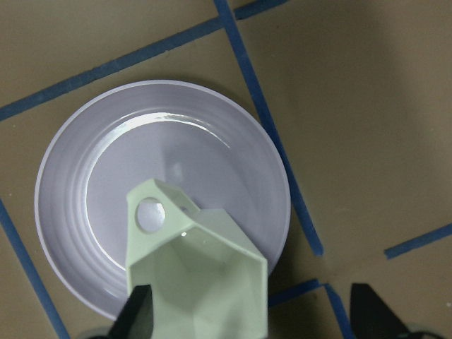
Question: Give the distance from the end effector fingertips to the plate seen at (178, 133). (in cm)
Answer: 14.1

